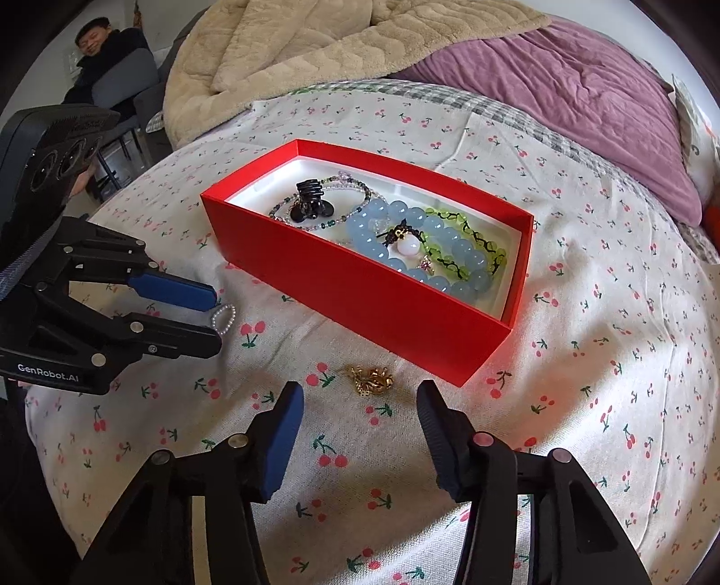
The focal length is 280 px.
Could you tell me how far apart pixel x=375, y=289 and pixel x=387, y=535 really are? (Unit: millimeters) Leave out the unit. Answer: 101
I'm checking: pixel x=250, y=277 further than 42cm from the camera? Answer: no
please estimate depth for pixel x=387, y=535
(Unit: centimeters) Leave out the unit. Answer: 8.3
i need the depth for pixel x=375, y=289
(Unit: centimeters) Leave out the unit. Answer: 11.3
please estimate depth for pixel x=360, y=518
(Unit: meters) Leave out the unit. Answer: 0.098
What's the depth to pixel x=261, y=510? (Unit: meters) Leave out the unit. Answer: 0.097
